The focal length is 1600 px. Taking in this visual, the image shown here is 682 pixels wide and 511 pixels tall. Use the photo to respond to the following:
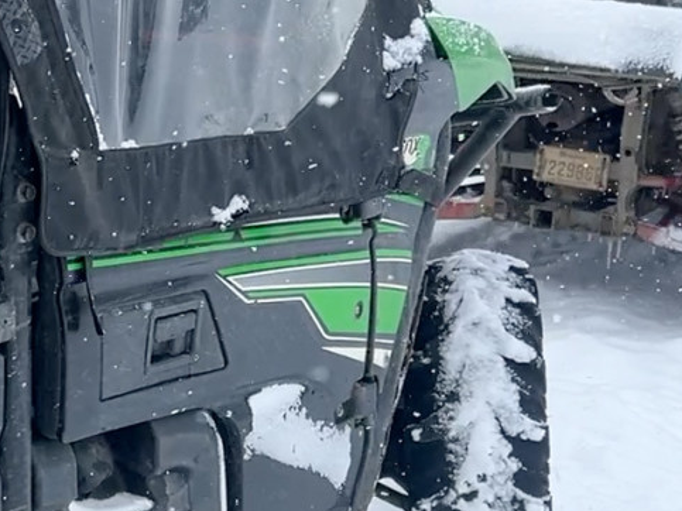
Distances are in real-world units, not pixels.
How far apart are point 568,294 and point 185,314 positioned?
13.4 feet

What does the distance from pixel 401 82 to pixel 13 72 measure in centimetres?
96

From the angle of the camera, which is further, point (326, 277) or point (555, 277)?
point (555, 277)

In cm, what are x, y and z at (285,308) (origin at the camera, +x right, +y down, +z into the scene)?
(-10, 9, 283)

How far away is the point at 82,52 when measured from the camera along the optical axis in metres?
2.30

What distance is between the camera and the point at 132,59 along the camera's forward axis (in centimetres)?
238

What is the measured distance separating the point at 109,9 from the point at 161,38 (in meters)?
0.12

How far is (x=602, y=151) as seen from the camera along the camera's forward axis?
6.11 metres

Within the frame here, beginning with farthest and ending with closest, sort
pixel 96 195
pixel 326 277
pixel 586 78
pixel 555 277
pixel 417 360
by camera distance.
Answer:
pixel 555 277 > pixel 586 78 > pixel 417 360 > pixel 326 277 > pixel 96 195

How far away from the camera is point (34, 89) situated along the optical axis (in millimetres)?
2192

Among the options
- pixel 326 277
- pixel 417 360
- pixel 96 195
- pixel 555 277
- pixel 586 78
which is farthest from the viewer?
pixel 555 277

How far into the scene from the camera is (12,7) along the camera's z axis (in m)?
2.14

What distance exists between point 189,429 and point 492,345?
95cm

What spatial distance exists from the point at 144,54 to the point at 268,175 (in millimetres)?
342

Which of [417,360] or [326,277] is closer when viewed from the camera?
[326,277]

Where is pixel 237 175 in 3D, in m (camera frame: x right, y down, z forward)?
(-0.17, -0.13, 2.58)

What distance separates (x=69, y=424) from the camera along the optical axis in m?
2.43

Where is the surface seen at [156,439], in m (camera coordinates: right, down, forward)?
(-0.30, 0.30, 2.62)

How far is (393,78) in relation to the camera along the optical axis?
2.92 meters

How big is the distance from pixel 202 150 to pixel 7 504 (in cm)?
61

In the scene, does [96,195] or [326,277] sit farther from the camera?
[326,277]

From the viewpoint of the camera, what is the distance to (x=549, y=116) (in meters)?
6.16

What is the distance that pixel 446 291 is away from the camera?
3509mm
